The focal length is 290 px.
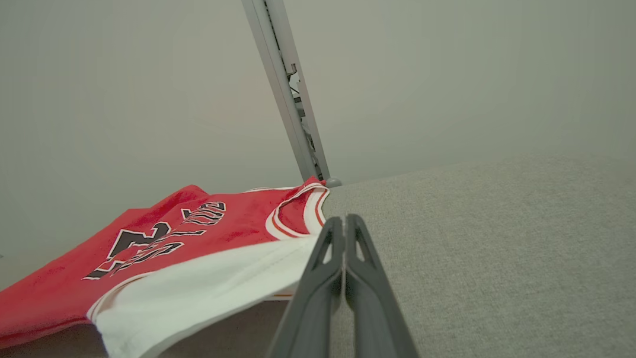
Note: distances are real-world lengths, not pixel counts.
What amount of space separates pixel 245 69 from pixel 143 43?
199mm

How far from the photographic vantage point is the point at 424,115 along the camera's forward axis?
617 mm

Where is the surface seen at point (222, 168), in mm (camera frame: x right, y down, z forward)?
(-220, -25, 701)

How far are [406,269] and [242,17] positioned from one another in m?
0.55

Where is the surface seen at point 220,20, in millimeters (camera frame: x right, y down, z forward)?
(-179, -294, 574)

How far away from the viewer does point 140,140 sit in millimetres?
687

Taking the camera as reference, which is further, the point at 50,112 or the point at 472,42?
the point at 50,112

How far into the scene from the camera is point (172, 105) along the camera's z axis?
648 mm

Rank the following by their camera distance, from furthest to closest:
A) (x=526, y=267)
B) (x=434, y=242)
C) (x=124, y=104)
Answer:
(x=124, y=104)
(x=434, y=242)
(x=526, y=267)

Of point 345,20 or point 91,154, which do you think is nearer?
point 345,20

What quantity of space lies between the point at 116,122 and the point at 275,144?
0.35 m

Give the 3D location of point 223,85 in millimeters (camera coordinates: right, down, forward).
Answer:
(-190, -189, 623)

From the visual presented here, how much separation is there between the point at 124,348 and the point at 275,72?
0.55 metres

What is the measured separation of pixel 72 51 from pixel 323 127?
1.704 ft

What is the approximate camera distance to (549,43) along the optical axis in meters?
0.53

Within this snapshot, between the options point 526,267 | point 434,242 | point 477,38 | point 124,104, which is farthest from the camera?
point 124,104

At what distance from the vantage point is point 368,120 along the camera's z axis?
0.63 metres

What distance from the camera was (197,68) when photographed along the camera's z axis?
0.61m

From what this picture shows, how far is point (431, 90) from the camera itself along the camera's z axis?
1.944 feet

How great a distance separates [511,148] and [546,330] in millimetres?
576

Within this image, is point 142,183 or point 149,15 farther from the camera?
point 142,183

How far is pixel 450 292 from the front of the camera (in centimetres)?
19.7

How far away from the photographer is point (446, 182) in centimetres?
33.7
